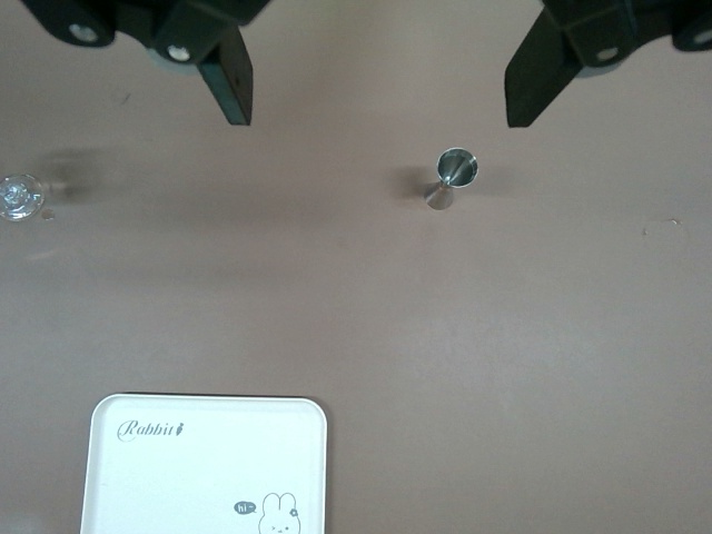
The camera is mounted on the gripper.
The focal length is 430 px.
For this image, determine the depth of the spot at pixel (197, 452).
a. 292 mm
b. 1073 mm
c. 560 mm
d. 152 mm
c
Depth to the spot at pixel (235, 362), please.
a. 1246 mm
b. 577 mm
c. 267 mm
b
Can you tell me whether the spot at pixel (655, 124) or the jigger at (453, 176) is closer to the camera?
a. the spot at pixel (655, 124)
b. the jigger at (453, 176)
b
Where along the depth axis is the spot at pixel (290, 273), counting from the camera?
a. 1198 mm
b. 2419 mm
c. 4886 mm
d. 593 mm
d
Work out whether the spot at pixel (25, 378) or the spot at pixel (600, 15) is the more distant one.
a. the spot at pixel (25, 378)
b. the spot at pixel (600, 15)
a
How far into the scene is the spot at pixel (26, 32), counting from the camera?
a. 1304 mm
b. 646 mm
b
